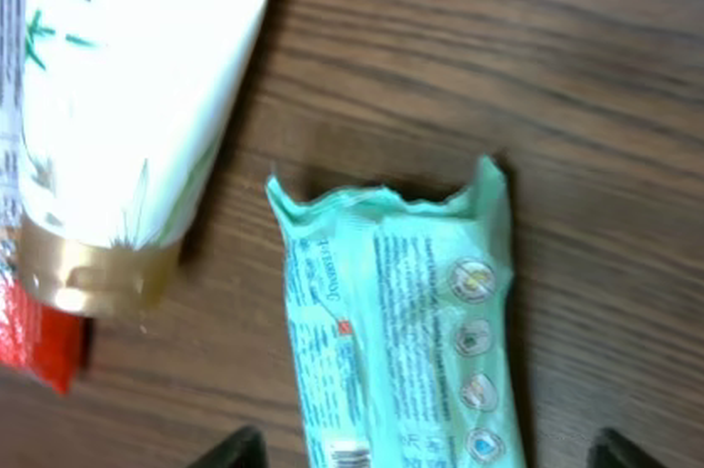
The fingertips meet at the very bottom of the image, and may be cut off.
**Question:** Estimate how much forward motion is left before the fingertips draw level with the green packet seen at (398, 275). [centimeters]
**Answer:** 6.7

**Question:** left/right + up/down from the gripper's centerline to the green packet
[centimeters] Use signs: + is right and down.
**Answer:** (-0.8, -0.2)

